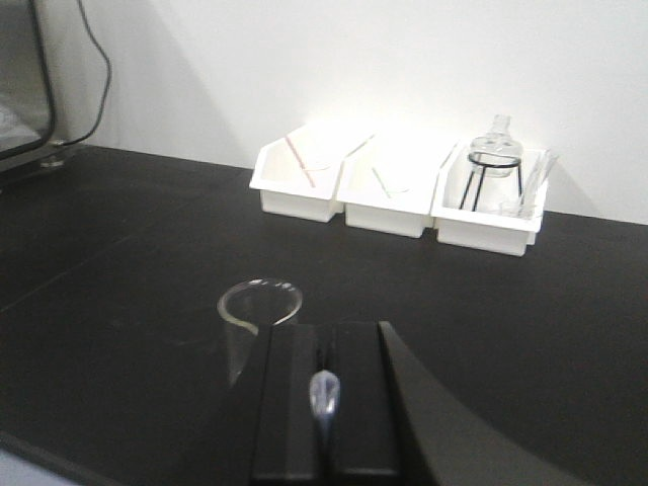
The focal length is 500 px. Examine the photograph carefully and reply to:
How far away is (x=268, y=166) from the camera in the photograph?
88.6 cm

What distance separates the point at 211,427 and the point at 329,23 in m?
0.95

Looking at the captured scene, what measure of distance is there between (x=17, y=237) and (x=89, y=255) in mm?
152

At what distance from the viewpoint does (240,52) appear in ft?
3.36

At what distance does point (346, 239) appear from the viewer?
2.637 ft

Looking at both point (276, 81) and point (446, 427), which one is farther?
point (276, 81)

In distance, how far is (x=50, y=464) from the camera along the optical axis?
0.43m

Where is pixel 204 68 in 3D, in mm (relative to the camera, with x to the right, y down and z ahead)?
(-256, -341, 1070)

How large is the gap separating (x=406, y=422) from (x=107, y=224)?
2.816ft

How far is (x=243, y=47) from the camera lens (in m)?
1.02

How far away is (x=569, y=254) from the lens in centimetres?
76.4

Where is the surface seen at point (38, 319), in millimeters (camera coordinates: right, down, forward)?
(-343, 111, 605)

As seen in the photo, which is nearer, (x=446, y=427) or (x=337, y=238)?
(x=446, y=427)

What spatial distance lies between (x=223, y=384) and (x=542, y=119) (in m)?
0.69

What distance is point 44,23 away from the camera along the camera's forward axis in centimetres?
105.7

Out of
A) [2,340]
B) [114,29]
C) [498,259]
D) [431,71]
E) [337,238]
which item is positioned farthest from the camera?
[114,29]

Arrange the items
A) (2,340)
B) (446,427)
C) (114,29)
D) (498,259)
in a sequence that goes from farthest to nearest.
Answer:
(114,29)
(498,259)
(2,340)
(446,427)

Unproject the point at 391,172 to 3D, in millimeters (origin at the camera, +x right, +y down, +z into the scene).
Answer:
(134, -109, 987)

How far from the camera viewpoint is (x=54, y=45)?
3.770 feet

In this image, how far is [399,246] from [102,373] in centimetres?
45.3

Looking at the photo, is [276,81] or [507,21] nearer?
[507,21]

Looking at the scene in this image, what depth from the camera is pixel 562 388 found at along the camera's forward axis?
1.658 feet

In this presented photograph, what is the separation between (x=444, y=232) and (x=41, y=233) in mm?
651
